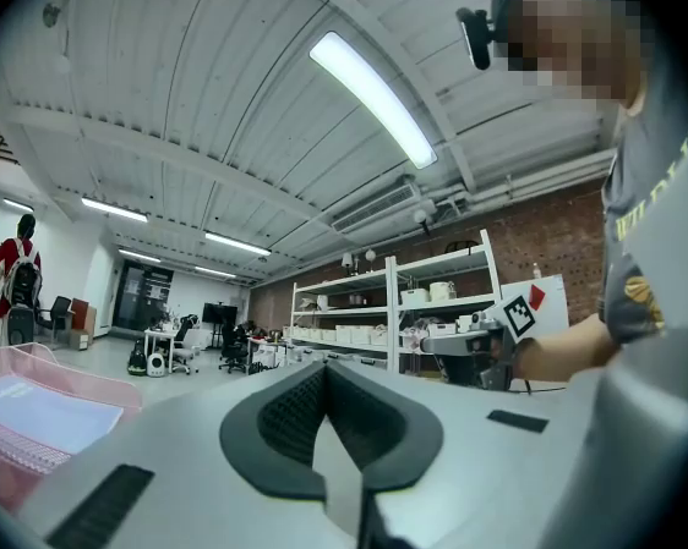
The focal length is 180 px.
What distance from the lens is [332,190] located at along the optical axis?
2.464 metres

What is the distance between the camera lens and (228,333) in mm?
4056

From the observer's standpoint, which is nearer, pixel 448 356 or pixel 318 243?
pixel 448 356

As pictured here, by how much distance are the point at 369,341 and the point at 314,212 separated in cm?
205.6

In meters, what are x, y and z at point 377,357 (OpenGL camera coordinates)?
(0.428, -1.028, -2.180)

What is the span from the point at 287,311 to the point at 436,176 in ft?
15.453

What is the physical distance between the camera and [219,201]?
8.271 ft

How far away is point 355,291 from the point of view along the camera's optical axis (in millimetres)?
3343

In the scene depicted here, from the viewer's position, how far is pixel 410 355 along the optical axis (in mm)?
2413

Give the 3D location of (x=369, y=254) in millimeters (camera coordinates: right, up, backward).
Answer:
(356, 278, -2616)

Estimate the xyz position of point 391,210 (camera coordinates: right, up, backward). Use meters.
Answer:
(0.643, 0.858, -2.423)

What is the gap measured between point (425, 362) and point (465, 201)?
2.129 m

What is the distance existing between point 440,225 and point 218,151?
306.7 centimetres

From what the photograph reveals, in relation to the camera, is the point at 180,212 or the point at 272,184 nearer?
the point at 272,184

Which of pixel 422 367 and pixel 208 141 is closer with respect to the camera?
pixel 208 141

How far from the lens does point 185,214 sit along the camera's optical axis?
2.744 m

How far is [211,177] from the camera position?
1776 millimetres

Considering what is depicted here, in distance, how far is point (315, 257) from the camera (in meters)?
4.769

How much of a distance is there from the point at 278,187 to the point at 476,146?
2524 mm

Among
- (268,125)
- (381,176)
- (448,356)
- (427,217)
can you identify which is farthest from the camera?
(427,217)

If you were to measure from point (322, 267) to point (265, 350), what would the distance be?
95.24 inches

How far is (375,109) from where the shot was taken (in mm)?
1045

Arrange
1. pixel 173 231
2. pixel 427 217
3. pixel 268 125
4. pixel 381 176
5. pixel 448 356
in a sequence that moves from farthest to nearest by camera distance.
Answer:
pixel 173 231
pixel 427 217
pixel 381 176
pixel 268 125
pixel 448 356
